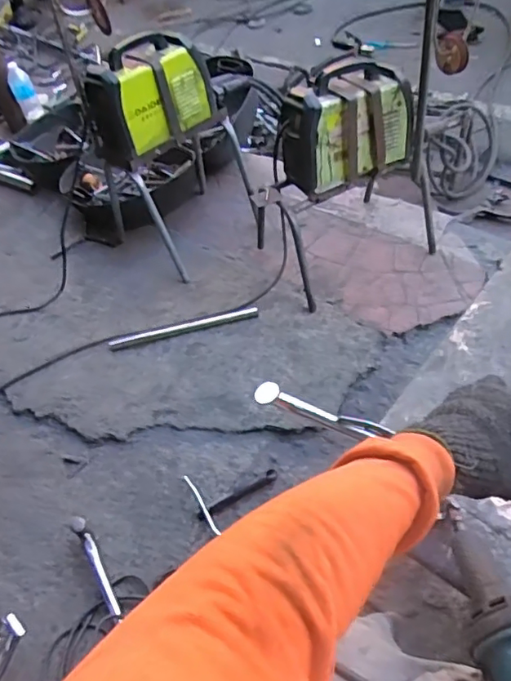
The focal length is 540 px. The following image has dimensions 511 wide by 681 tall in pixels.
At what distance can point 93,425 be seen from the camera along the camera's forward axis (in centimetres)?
127.4

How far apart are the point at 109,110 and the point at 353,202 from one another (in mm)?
780

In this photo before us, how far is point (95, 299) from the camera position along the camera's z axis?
150.4 centimetres

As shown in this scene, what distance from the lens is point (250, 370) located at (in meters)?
1.33

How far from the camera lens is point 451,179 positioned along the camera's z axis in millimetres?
1773

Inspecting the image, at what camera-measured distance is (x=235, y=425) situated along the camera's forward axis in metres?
1.26

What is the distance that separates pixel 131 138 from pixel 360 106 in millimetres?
537

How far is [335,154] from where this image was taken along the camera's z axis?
4.003 feet

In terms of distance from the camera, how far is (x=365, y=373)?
1285 millimetres

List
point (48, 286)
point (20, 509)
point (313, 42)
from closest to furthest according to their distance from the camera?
point (20, 509) < point (48, 286) < point (313, 42)

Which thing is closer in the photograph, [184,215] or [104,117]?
[104,117]

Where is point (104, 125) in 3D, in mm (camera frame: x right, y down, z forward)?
(-370, -525, 1327)

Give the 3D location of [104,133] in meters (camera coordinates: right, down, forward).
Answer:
(-0.372, -0.511, 1.342)

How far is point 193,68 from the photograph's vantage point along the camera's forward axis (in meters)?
1.32

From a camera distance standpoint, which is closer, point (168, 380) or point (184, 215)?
point (168, 380)

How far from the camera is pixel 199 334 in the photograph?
56.27 inches

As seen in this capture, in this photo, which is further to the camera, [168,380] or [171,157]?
[171,157]

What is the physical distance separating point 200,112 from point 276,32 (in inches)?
58.22

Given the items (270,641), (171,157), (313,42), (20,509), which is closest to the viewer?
(270,641)

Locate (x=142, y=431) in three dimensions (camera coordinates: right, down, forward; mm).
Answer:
(-264, 213, 1271)

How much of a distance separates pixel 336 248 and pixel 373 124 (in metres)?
0.41

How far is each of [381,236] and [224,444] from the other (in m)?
0.76

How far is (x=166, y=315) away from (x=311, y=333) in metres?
0.41
